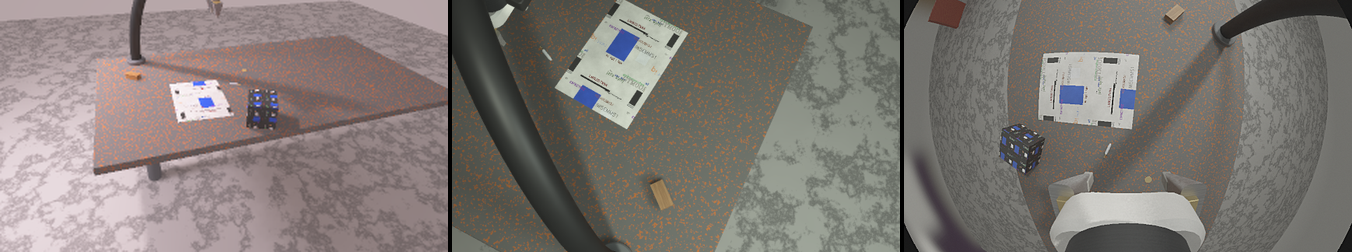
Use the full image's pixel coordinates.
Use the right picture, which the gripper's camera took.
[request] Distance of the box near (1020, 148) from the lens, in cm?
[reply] Measured from the camera, the box near (1020, 148) is 34.8 centimetres away.
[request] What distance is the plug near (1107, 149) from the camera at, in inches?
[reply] The plug near (1107, 149) sits 17.0 inches from the camera.
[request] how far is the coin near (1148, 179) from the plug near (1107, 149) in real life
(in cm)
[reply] Measured point to point, the plug near (1107, 149) and the coin near (1148, 179) are 16.1 centimetres apart.
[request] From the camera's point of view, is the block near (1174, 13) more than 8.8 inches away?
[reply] yes
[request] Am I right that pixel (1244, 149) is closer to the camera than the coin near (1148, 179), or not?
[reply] no
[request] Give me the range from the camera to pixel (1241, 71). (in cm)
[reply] In this image, the depth of pixel (1241, 71) is roughly 38.9 centimetres.
